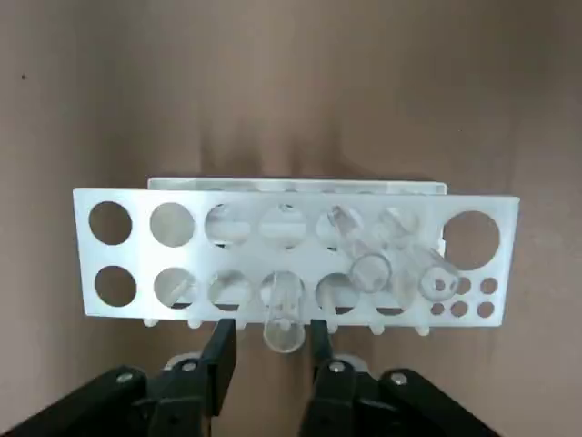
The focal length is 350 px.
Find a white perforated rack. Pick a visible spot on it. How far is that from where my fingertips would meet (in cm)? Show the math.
Where the fingertips would meet: at (273, 338), depth ~ 15.6 cm
White perforated rack: at (201, 250), depth ~ 18.0 cm
Forward = object depth - fingertip depth = 18.0 - 15.6 = 2.4 cm
Right of the fingertips ~ -3.8 cm
Down from the fingertips ~ -3.7 cm
Distance = sqrt(forward**2 + right**2 + down**2) = sqrt(2.4**2 + (-3.8)**2 + (-3.7)**2) = 5.8 cm
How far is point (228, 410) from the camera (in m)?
0.308
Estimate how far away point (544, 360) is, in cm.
29.1
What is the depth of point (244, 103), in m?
0.258
